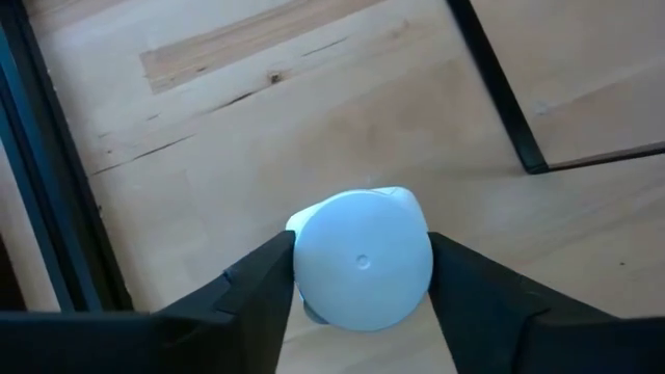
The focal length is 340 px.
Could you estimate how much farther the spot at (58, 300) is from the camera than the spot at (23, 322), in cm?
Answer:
13.5 centimeters
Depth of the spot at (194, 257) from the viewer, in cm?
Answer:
18.0 centimeters
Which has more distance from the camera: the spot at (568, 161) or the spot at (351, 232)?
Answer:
The spot at (568, 161)
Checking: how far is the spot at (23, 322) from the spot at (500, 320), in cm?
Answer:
7.3 centimeters
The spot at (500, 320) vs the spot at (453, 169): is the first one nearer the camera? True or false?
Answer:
True
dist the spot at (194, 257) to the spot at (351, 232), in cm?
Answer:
12.0 centimeters
